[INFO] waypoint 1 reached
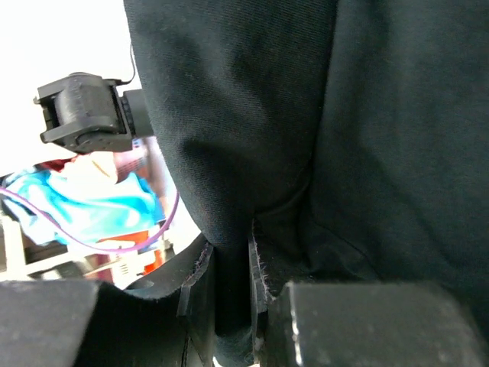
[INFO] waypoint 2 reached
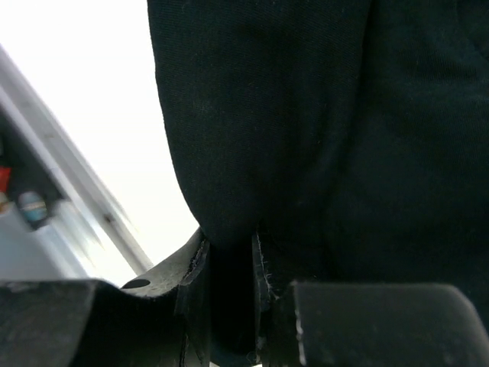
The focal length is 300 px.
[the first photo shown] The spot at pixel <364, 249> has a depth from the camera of 146 mm.
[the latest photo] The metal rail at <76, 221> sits 289 mm from the camera.
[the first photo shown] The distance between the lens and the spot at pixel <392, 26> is 102 mm.
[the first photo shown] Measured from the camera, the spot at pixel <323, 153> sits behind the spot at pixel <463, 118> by 44 mm.
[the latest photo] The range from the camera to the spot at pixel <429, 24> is 115 mm.
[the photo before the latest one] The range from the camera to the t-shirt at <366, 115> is 120 mm.
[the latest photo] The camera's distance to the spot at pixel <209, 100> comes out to 111 mm.
